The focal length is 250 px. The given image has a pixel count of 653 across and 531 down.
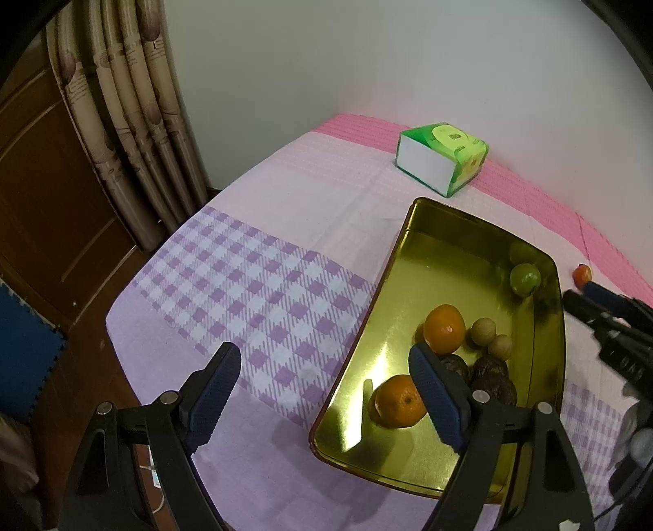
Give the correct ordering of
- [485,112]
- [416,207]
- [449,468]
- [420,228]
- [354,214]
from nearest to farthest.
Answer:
[449,468] < [416,207] < [420,228] < [354,214] < [485,112]

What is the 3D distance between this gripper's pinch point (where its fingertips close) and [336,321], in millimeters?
73

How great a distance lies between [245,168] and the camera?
806 mm

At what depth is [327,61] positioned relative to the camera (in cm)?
39.1

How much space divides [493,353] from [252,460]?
8.16 inches

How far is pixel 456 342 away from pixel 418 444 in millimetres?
82

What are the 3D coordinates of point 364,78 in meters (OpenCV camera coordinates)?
(0.080, -0.410, 0.393)

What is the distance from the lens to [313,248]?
0.810 ft

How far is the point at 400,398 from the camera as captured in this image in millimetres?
143

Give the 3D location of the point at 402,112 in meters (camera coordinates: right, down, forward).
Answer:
(0.157, -0.339, 0.417)

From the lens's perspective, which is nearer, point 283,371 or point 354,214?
point 283,371

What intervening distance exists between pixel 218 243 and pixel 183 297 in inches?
2.83

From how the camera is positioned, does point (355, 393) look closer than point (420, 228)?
Yes

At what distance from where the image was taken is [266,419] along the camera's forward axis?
6.29 inches

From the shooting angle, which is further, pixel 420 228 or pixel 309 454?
pixel 420 228

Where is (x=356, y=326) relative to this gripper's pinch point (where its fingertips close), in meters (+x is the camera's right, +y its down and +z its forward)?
(0.026, 0.005, 0.071)

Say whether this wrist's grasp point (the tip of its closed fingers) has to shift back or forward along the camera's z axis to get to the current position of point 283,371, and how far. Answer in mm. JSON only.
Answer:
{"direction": "forward", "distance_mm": 50}

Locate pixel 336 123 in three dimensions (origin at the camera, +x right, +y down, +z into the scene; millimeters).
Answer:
(22, -304, 431)

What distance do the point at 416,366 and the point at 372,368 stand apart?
8.5 centimetres

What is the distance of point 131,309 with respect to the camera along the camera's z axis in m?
0.208

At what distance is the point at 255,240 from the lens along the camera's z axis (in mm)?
255

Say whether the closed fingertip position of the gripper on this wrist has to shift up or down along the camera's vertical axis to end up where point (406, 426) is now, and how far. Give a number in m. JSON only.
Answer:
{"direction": "down", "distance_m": 0.064}

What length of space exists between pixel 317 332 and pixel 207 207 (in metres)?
0.216

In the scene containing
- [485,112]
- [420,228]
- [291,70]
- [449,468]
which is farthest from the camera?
[291,70]

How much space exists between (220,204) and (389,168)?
0.788 ft

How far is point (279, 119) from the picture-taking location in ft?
1.897

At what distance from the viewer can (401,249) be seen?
24.4cm
